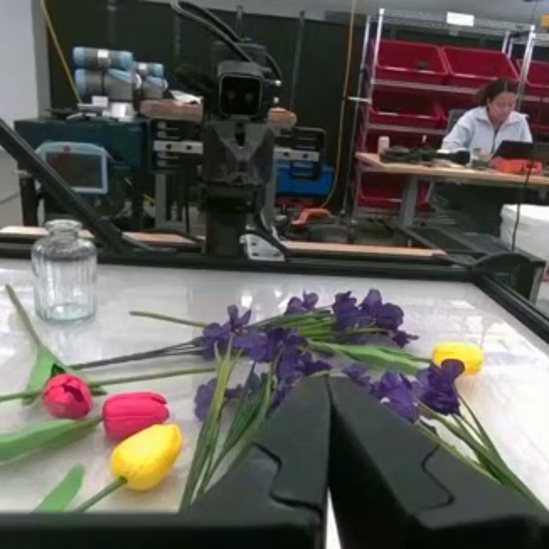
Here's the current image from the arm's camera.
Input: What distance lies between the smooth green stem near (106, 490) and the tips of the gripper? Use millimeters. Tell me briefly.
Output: Looks like 252 mm.
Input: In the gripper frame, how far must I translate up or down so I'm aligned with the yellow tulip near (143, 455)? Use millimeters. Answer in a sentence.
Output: Move 142 mm down.
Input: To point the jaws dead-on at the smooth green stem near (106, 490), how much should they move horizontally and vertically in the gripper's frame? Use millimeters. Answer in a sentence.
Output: Go 110 mm left and 157 mm down.
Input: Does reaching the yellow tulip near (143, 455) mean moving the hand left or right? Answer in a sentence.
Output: It's left for the yellow tulip near (143, 455).
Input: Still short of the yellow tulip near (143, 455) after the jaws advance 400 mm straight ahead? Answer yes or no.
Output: No.
